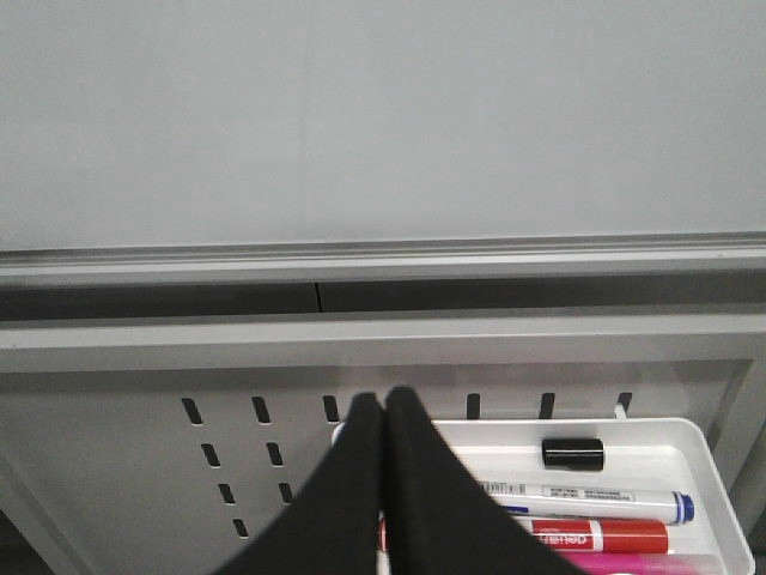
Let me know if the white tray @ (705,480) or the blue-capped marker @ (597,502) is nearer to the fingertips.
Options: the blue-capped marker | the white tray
the blue-capped marker
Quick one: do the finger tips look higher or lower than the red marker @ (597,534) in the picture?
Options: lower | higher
higher
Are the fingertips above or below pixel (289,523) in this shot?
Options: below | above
above
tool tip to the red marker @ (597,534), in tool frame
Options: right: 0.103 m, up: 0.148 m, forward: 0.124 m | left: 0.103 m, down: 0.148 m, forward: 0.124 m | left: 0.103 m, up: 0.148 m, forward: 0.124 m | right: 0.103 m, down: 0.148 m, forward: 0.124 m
right: 0.103 m, down: 0.148 m, forward: 0.124 m
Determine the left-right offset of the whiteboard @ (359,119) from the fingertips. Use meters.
Left: 0.009 m
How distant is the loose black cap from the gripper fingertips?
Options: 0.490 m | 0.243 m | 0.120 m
0.243 m
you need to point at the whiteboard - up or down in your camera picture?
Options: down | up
up
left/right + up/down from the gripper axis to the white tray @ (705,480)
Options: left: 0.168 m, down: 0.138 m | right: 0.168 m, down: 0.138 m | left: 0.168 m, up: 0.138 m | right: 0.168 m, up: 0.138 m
right: 0.168 m, down: 0.138 m
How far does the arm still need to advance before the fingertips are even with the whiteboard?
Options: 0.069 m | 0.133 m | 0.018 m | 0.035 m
0.133 m
